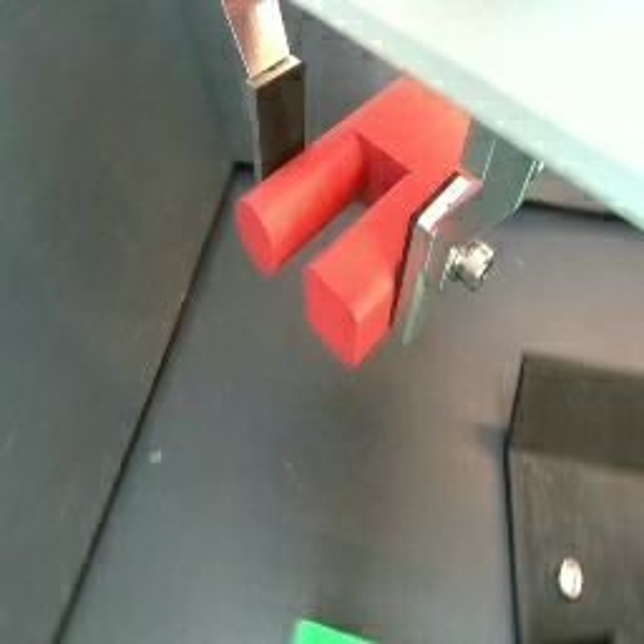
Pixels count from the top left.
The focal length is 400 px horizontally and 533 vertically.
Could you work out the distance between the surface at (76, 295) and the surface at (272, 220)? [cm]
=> 12.8 centimetres
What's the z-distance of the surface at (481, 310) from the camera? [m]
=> 0.258 metres
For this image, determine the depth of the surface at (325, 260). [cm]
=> 13.9 centimetres
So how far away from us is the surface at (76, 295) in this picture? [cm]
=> 21.3 centimetres
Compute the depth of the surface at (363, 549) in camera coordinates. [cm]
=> 19.8 centimetres
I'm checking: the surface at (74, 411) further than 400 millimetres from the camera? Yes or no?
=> No
